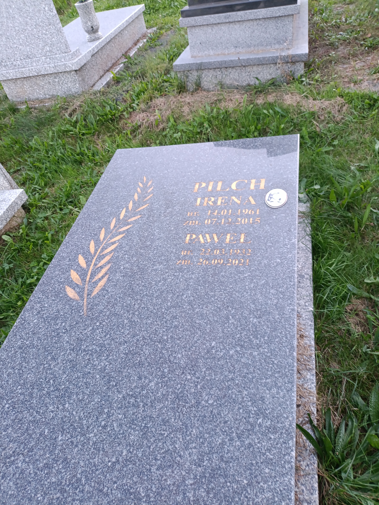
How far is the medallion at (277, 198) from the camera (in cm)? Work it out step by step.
Endpoints: (264, 198), (287, 198)
Physical span ≈ 9.2 cm
Span in pixels = 287 - 264 = 23 px
Focal length ≈ 360 px
Distance from the camera = focal length · physical span / span in pixels = 360 · 9.2 / 23 = 144.0 cm
